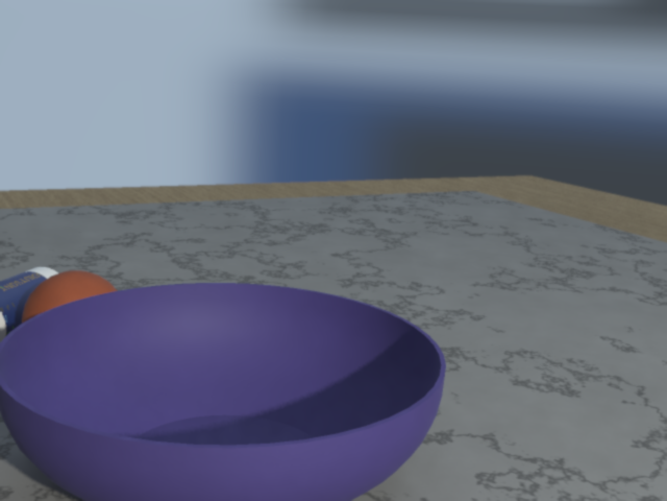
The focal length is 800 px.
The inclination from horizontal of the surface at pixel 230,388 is 32 deg.
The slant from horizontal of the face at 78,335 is 75 deg.
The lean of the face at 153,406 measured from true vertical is 61 deg.
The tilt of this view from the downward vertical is 76 deg.
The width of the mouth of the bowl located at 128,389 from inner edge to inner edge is 22 cm.
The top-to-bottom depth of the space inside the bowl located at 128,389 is 7 cm.
